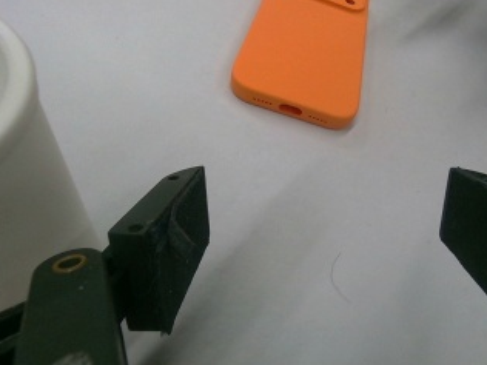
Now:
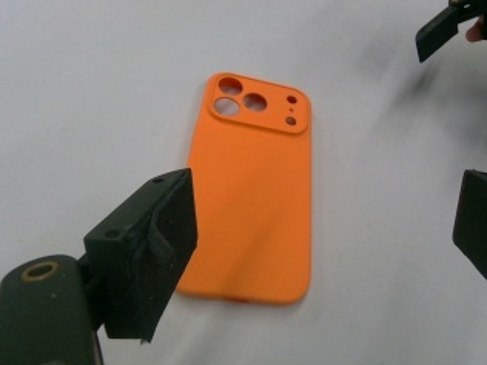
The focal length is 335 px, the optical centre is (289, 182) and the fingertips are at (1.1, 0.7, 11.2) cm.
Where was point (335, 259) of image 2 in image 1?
[381, 110]
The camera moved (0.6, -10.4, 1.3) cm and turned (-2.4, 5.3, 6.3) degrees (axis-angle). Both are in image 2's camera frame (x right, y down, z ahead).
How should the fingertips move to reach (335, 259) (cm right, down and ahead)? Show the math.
Match in image 1: (381, 110)
Lens distortion: small
With the camera's turn undone = (381, 110) rotated by (2.4, -5.3, -6.3) degrees = (340, 89)
Parallax in y = 89 − 259 = -170 px
Pixels from centre = 89 − 182 = -93 px
Depth = (focal length × move down − pixels from centre × move ahead) ÷ parallax = (335 × (-10.4) − (-93) × 1.3) ÷ (-170) = (-3484 − (-120.9)) ÷ (-170) = -3363.1 ÷ (-170) = 19.8 cm
Right of the camera = (x − centre x) × depth ÷ focal length = (335 − 289) × 19.8 ÷ 335 = 2.7 cm
Down from the camera = (y − centre y) × depth ÷ focal length = (259 − 182) × 19.8 ÷ 335 = 4.6 cm
From the fingertips = (right, down, depth) − fingertips = (2.7, 4.6, 19.8) − (1.1, 0.7, 11.2) = (1.6, 3.9, 8.6) cm
Between the fingers? no
